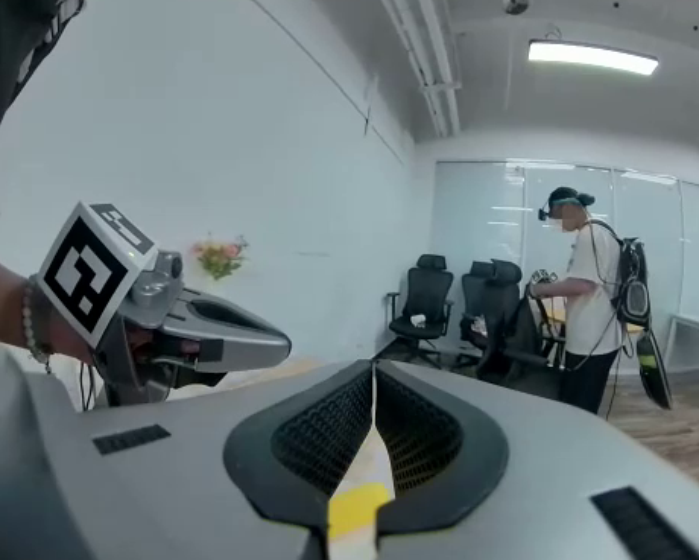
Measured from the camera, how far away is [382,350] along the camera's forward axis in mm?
2409

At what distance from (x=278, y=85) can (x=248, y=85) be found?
172 mm

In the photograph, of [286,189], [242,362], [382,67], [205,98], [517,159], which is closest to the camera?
[242,362]

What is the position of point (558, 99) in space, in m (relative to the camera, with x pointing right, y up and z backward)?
(2.317, 1.967, -1.462)

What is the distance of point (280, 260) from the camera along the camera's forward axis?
1.075 metres

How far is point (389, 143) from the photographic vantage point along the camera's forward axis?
1.818 metres

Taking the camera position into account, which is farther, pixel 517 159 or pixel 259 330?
pixel 517 159

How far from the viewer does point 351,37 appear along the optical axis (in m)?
1.069

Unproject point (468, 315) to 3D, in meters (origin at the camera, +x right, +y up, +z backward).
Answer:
(1.103, -0.361, -1.992)

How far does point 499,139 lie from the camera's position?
6.312 feet

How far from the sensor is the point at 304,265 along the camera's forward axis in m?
1.226

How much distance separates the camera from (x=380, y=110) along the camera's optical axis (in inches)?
62.13

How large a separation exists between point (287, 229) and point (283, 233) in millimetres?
35

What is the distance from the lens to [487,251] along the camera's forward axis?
2.188 meters

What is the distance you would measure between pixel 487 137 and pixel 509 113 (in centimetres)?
42.4

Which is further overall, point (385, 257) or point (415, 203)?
point (415, 203)

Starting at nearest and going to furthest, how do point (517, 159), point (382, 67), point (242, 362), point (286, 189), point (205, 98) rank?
point (242, 362), point (205, 98), point (286, 189), point (382, 67), point (517, 159)

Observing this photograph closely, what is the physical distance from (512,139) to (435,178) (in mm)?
1015

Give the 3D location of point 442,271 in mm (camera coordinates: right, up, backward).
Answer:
(980, 72, -2301)

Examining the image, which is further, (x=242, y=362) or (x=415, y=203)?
(x=415, y=203)

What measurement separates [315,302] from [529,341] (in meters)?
1.320

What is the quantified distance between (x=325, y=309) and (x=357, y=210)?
71.0 cm

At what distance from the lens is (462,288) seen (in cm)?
215.7
